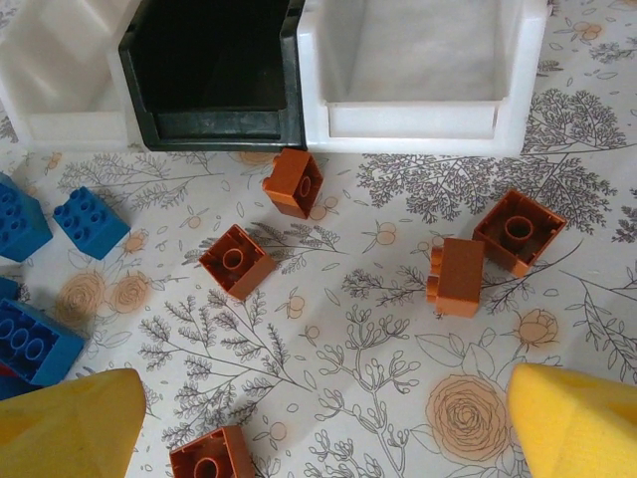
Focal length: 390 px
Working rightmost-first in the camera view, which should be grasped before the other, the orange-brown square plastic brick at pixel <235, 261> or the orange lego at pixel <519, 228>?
the orange lego
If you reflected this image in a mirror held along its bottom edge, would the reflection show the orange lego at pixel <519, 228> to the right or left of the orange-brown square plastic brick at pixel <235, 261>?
right
